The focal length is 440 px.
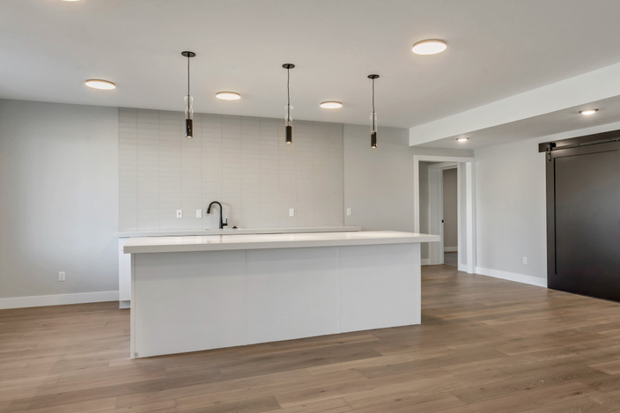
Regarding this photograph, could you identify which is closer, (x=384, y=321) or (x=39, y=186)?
(x=384, y=321)

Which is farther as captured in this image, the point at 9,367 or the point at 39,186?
the point at 39,186

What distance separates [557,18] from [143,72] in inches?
143

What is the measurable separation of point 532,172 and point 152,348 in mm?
5858

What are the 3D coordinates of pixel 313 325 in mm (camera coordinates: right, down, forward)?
(34, 1097, 4030)

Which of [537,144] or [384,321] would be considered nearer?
[384,321]

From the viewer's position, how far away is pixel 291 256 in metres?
3.95

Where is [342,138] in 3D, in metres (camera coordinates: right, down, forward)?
(0.52, -1.06, 6.89)

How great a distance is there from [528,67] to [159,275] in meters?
3.83

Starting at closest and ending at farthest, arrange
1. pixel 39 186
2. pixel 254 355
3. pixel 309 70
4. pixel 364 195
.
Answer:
1. pixel 254 355
2. pixel 309 70
3. pixel 39 186
4. pixel 364 195

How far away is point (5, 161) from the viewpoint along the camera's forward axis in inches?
215

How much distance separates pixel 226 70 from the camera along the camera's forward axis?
13.9 ft

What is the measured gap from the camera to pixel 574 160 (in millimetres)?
5902

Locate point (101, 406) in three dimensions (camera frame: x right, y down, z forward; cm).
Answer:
(-124, 120, 266)

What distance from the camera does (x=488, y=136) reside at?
6.36m

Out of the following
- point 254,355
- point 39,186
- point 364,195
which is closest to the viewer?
point 254,355

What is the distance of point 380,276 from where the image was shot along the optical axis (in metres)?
4.29

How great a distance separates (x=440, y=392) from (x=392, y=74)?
117 inches

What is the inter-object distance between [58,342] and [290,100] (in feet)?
11.6

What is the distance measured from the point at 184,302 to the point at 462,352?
7.55 ft

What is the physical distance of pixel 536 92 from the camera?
16.0 ft

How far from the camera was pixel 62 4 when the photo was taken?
9.68 ft

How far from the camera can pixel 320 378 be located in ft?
9.91
